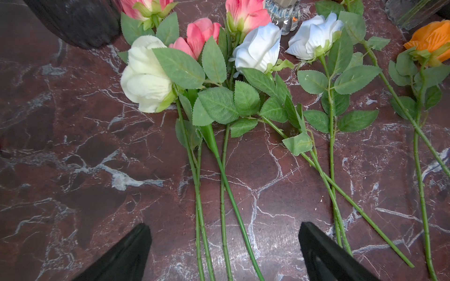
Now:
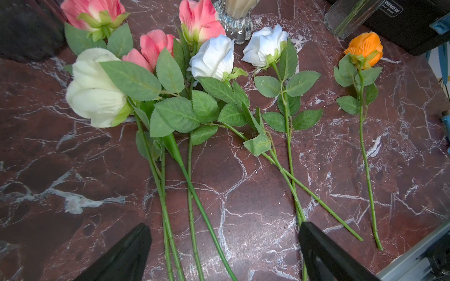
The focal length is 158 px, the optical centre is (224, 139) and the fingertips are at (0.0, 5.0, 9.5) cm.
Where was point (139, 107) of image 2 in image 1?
[183, 95]
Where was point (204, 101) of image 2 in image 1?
[246, 92]
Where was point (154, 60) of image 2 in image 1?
[198, 49]
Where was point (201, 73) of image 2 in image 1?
[244, 64]
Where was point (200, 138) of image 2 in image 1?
[239, 131]
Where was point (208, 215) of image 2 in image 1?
[240, 210]
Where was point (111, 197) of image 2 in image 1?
[151, 179]
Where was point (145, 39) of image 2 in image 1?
[192, 28]
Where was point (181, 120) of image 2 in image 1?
[221, 111]
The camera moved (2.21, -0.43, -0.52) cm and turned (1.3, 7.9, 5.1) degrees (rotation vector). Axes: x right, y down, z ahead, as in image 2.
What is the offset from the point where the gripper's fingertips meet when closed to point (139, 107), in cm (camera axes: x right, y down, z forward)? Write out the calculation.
Same point in image 1: (183, 95)
Lens distortion: small
Without the rotation = (183, 95) rotated by (-1.3, -7.9, -5.1) degrees = (155, 102)
Disparity in x = 155 − 139 = 16 px
Pixels from centre = 155 − 224 = -69 px
Depth = (focal length × move right − pixels from centre × move ahead) ÷ disparity = (158 × 2.21 − (-69) × (-0.52)) ÷ 16 = (349.18 − 35.88) ÷ 16 = 313.3 ÷ 16 = 19.6 cm
Right of the camera ≈ -10.6 cm
Down from the camera ≈ -3.7 cm
From the fingertips = (right, down, depth) − fingertips = (-10.6, -3.7, 19.6) − (0.0, 5.0, 9.5) = (-10.6, -8.7, 10.1) cm
Between the fingers? no
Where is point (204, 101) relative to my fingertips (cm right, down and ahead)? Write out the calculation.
Same point in image 1: (246, 92)
Lens distortion: small
Without the rotation = (246, 92) rotated by (-1.3, -7.9, -5.1) degrees = (220, 95)
Disparity in x = 220 − 204 = 16 px
Pixels from centre = 220 − 224 = -4 px
Depth = (focal length × move right − pixels from centre × move ahead) ÷ disparity = (158 × 2.21 − (-4) × (-0.52)) ÷ 16 = (349.18 − 2.08) ÷ 16 = 347.1 ÷ 16 = 21.7 cm
Right of the camera ≈ -2.8 cm
Down from the camera ≈ -5.0 cm
From the fingertips = (right, down, depth) − fingertips = (-2.8, -5.0, 21.7) − (0.0, 5.0, 9.5) = (-2.8, -10.0, 12.2) cm
Between the fingers? no
